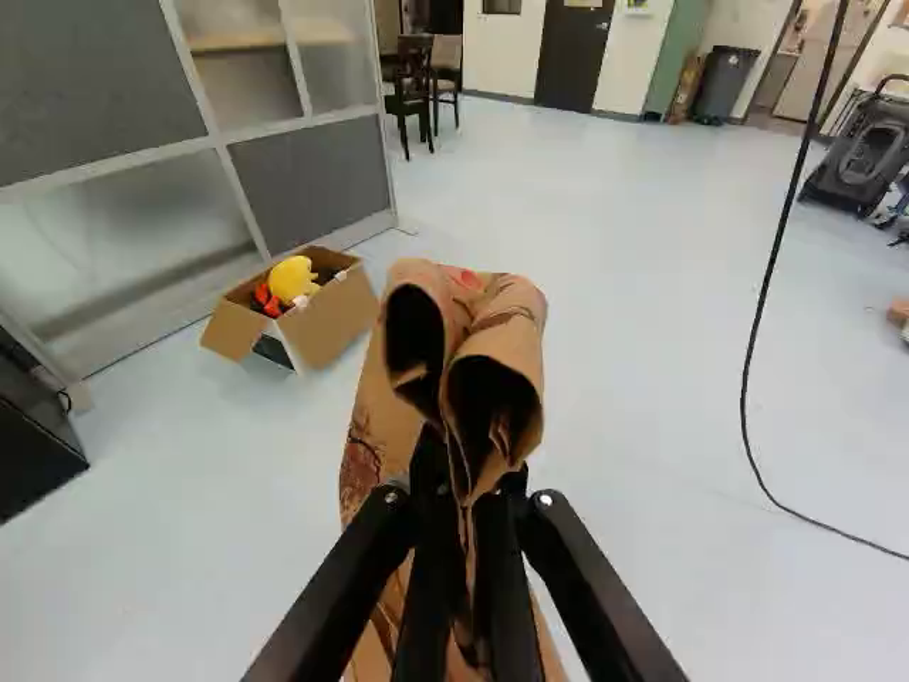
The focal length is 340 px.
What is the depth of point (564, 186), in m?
3.009
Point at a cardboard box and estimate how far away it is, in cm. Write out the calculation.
Position in the image: (310, 334)
Opposite edges: (226, 357), (365, 276)
Apparent span = sqrt((365 - 226)^2 + (357 - 276)^2) = 161 px
Actual span: about 58.2 cm
Depth = focal length * actual span / apparent span = 340 * 58.2 / 161 = 122.9 cm
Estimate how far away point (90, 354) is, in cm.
134.7
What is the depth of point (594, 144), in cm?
415.2
